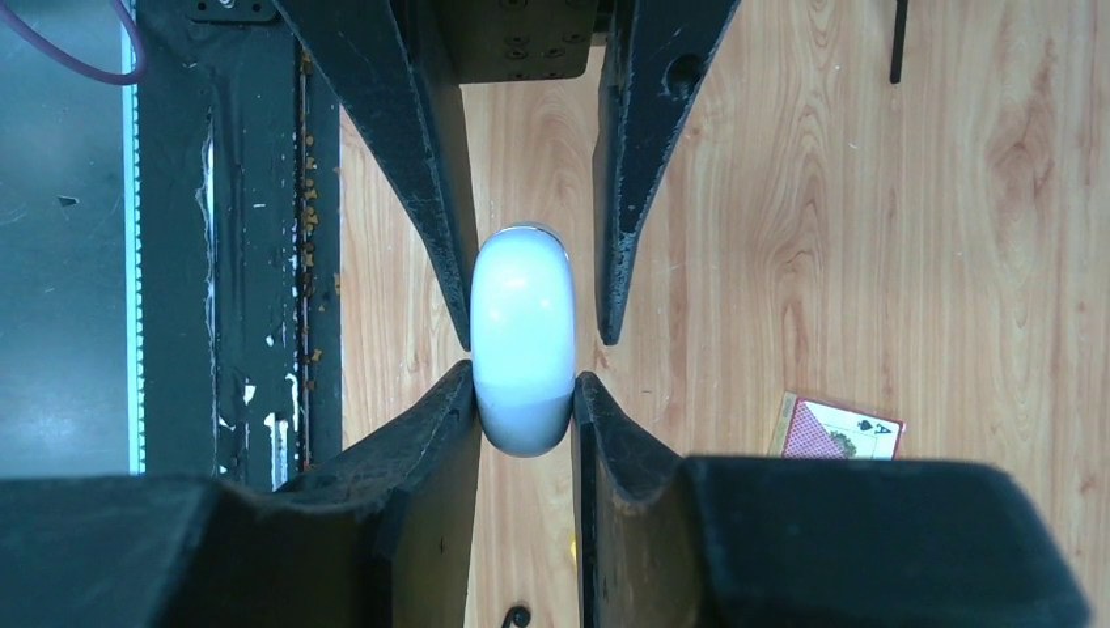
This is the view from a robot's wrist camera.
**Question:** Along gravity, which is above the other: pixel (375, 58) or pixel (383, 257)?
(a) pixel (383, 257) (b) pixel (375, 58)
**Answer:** b

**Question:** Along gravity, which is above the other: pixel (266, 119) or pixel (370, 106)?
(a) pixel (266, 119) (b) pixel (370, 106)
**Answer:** b

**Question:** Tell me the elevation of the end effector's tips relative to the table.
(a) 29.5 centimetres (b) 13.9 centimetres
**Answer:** a

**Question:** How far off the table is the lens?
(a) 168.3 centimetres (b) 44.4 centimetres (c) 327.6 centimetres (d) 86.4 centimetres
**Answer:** b

